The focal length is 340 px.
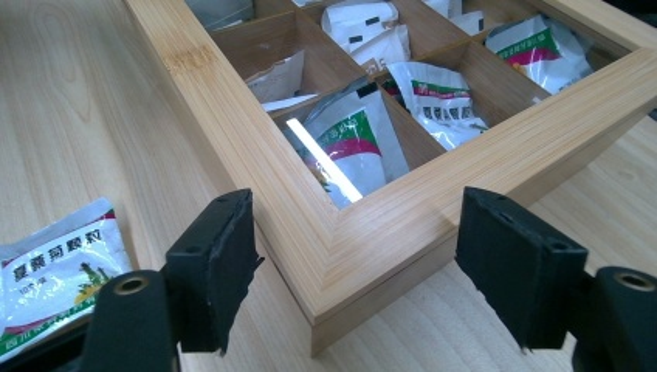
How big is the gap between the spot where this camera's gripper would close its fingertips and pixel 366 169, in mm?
38

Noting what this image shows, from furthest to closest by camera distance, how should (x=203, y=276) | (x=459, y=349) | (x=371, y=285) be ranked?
(x=459, y=349) → (x=371, y=285) → (x=203, y=276)

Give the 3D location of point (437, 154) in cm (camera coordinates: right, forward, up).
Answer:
(4.5, 13.9, 1.3)

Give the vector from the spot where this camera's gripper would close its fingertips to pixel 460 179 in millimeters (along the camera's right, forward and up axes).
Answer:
(31, -11, 9)

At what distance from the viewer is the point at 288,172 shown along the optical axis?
0.097 m

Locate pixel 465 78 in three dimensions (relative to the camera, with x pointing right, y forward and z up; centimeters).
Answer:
(7.9, 19.2, 6.2)

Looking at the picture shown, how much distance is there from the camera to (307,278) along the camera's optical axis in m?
0.081

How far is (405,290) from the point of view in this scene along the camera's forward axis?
0.552 ft

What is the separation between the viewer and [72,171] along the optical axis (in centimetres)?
21.2

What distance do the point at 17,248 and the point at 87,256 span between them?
3.8 centimetres

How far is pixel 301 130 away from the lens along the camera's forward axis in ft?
0.472

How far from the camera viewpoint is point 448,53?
0.179m

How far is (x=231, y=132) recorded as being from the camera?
107 millimetres

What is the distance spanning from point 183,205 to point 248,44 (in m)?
0.102

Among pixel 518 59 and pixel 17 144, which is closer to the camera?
pixel 518 59

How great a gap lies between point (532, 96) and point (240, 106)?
5.52 inches

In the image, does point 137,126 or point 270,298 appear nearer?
point 270,298

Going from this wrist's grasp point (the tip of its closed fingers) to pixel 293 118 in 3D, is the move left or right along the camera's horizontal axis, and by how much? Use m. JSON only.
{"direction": "left", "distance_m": 0.024}

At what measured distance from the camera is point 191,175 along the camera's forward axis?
215mm

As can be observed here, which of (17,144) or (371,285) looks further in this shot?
(17,144)

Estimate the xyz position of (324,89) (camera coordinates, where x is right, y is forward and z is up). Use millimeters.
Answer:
(-2, 196, 56)

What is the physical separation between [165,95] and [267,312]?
0.181 m

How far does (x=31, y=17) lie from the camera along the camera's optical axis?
30.0 cm

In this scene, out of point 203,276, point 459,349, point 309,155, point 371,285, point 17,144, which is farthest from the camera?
point 17,144

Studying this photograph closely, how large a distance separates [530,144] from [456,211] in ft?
0.154

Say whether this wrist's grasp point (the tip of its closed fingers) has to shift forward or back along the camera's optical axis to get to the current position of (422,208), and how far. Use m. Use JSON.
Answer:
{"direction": "back", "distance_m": 0.018}

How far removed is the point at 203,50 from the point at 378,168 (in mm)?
90
